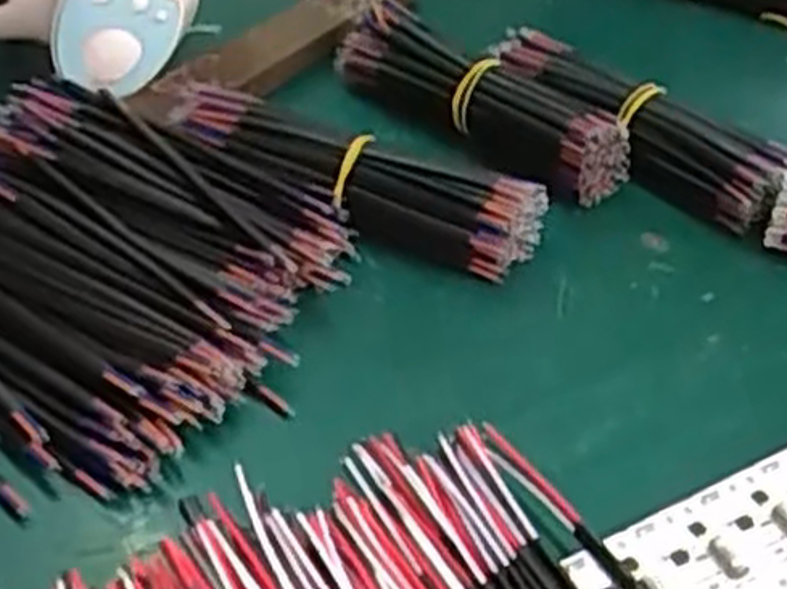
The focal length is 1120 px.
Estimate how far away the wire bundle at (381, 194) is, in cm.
43.4
